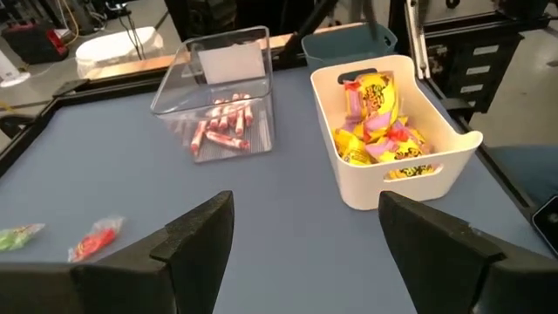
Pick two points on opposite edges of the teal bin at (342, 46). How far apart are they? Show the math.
True size ≈ 15.7 cm
Edge pixels: (305, 54), (394, 34)
Size in the image = √((394 − 305)² + (54 − 34)²) = 91 px
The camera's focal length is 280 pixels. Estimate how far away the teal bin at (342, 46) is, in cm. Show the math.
Depth = focal length × true size ÷ size in the image = 280 × 15.7 ÷ 91 = 48.3 cm
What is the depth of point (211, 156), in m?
0.41
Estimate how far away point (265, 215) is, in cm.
33.4
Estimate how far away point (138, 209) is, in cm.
37.1
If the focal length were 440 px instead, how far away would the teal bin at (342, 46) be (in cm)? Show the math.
Depth = focal length × true size ÷ size in the image = 440 × 15.7 ÷ 91 = 75.9 cm
